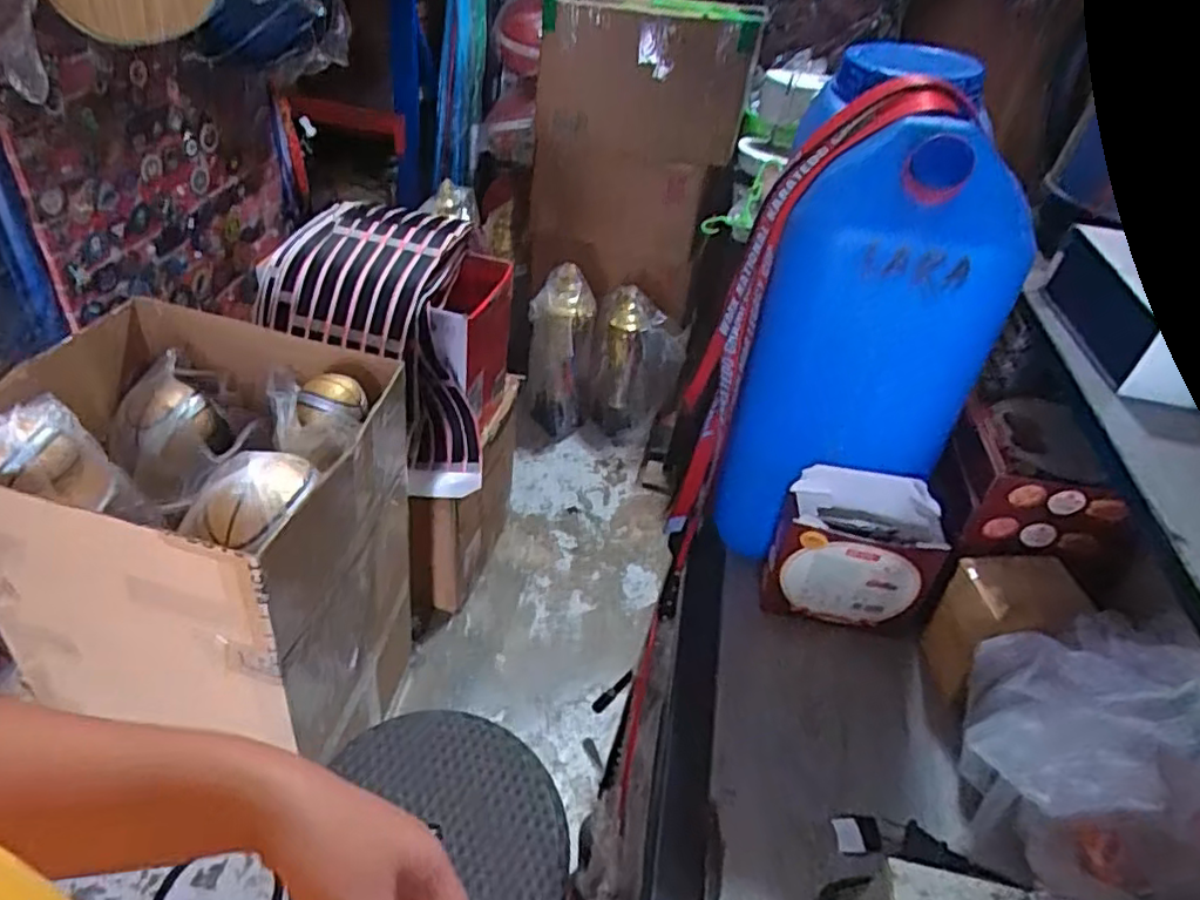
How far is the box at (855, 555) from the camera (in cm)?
65.7
